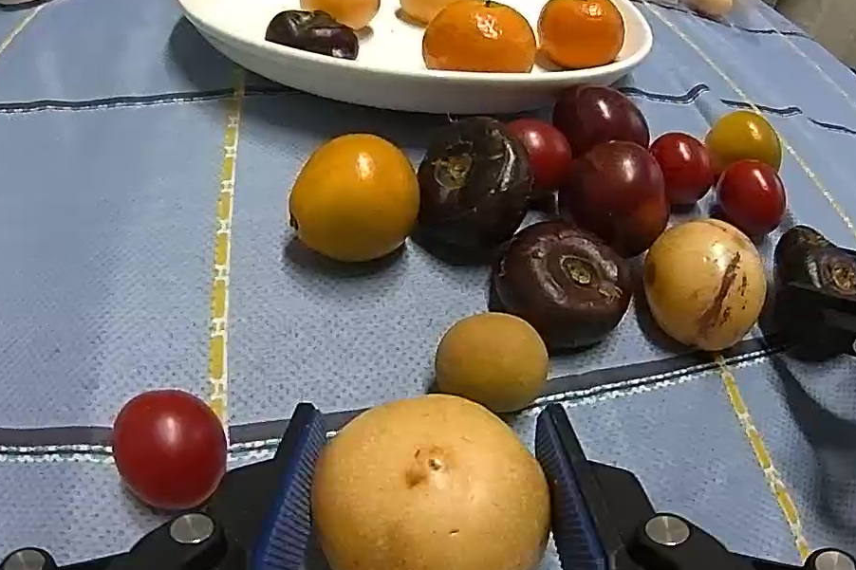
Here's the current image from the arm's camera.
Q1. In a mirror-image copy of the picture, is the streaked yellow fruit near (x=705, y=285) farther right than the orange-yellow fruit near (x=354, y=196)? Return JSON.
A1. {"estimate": "no"}

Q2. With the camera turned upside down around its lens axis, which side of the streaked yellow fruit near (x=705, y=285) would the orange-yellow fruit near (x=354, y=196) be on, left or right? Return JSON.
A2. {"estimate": "right"}

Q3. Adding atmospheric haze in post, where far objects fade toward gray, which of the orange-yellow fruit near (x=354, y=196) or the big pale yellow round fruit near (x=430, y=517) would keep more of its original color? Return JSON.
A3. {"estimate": "the big pale yellow round fruit"}

